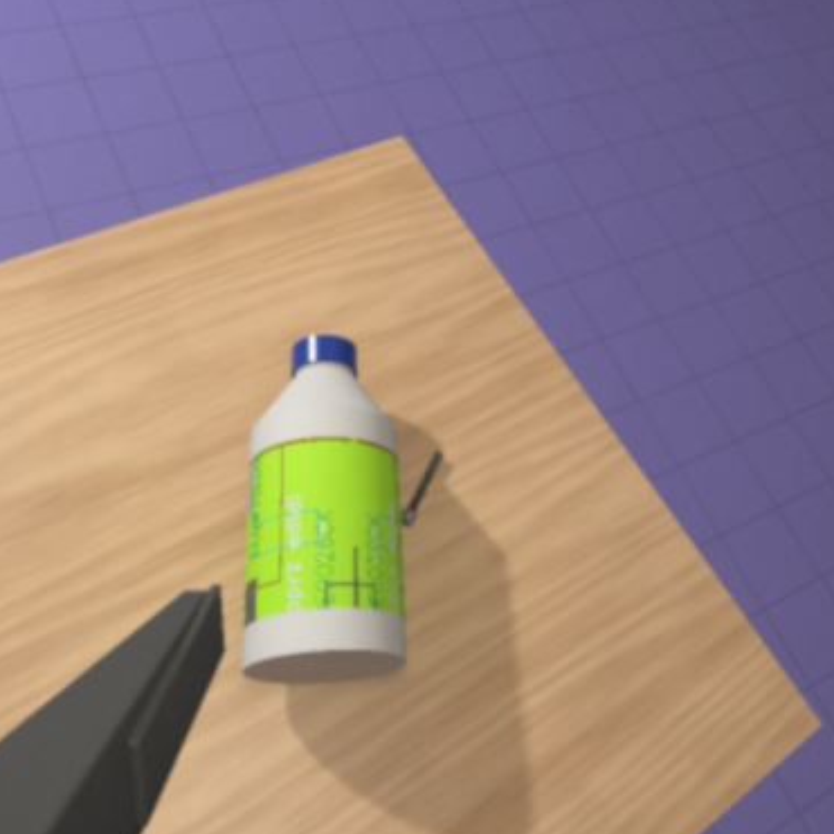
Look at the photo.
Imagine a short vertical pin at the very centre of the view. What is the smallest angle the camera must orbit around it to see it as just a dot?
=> 28°
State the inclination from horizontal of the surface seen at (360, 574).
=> 18°
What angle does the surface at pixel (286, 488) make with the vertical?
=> 55°
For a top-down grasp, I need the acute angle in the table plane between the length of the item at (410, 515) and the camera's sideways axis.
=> 65°
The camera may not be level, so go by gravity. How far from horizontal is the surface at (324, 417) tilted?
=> 7°
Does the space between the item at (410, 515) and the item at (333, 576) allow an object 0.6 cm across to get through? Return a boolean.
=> True
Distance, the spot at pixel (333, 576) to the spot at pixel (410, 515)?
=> 8.2 cm
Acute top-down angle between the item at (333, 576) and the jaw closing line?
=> 85°
